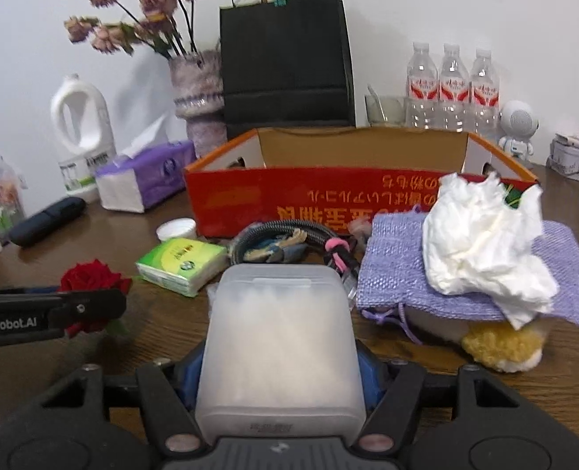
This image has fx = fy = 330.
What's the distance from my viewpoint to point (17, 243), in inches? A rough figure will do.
15
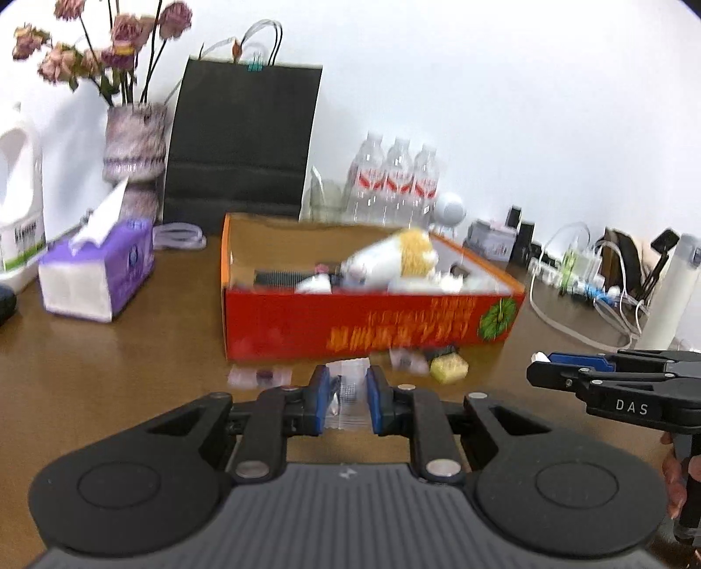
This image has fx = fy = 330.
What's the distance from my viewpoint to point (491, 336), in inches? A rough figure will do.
14
